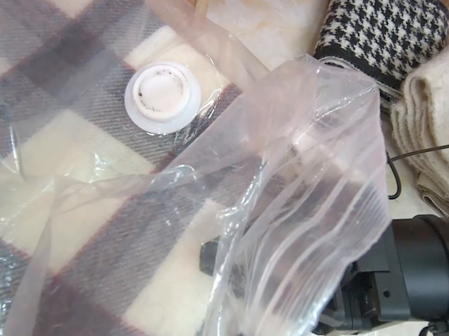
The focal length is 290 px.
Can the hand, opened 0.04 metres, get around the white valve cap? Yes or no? no
